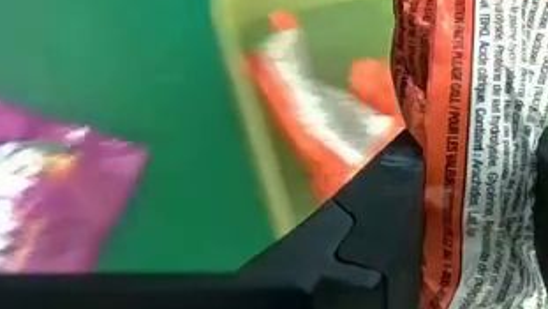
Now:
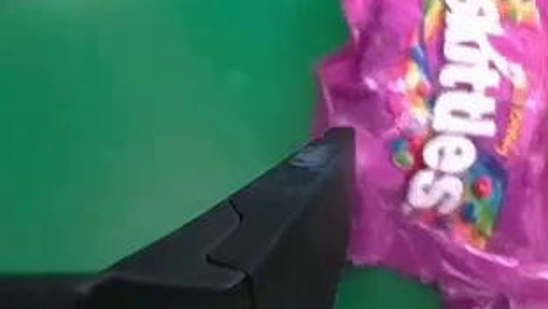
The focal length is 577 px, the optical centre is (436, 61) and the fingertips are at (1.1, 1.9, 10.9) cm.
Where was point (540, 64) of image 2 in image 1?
[55, 210]
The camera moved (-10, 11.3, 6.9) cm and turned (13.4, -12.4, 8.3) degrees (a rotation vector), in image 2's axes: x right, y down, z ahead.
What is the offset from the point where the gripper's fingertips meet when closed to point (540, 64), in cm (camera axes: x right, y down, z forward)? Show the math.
Same point in image 1: (55, 210)
Lens distortion: small
Corrected for the turn = (55, 210) rotated by (-13.4, 12.4, -8.3) degrees = (221, 386)
Disparity in y = 386 - 64 = 322 px
Pixels from centre = 386 - 61 = 325 px
Depth = (focal length * move down - pixels from centre * move ahead) / disparity = (577 * 11.3 - 325 * 6.9) / 322 = (6520.1 - 2242.5) / 322 = 4277.6 / 322 = 13.3 cm
Right of the camera = (x - centre x) * depth / focal length = (540 - 436) * 13.3 / 577 = 2.4 cm
Down from the camera = (y - centre y) * depth / focal length = (64 - 61) * 13.3 / 577 = 0.1 cm
Offset = (right, down, depth) - fingertips = (2.4, 0.1, 13.3) - (1.1, 1.9, 10.9) = (1.3, -1.8, 2.4) cm
Between the fingers? no
